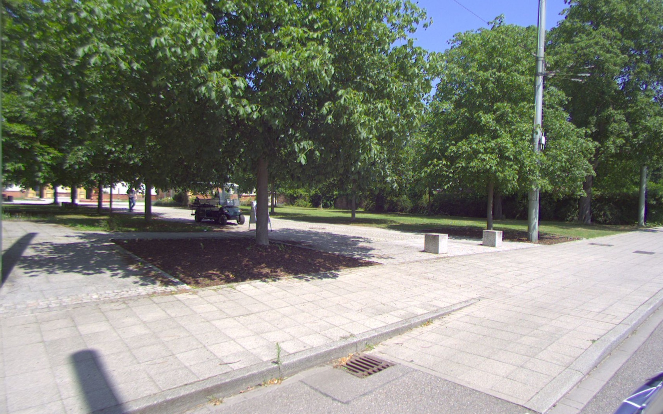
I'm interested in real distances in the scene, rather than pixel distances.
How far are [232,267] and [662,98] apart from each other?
29.3 meters

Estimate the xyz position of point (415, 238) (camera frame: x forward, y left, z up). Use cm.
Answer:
(1385, -298, -106)

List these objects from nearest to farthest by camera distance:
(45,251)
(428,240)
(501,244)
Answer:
(45,251) → (428,240) → (501,244)

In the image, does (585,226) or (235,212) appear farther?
(585,226)

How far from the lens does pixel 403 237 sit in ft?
45.3

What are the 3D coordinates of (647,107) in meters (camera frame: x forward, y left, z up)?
(20.59, -16.50, 5.00)

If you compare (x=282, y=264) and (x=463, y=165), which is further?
(x=463, y=165)

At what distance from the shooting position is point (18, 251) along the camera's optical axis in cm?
712

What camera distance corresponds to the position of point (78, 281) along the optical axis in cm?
551

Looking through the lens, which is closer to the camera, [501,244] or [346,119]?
[346,119]

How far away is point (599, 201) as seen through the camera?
29558 mm

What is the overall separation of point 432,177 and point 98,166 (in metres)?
12.5

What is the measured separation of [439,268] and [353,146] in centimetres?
332

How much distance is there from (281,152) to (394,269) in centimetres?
316

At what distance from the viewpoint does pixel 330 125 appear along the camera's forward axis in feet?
22.7

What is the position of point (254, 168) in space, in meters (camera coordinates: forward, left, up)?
(8.22, 1.64, 0.78)

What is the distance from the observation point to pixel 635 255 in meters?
11.4

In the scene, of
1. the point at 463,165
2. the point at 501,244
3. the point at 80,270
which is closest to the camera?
the point at 80,270

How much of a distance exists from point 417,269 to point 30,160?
16299mm

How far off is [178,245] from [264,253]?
8.15 feet

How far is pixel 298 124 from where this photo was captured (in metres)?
7.28

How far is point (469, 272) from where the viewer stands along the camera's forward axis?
25.5 ft

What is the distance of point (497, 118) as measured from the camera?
52.3ft
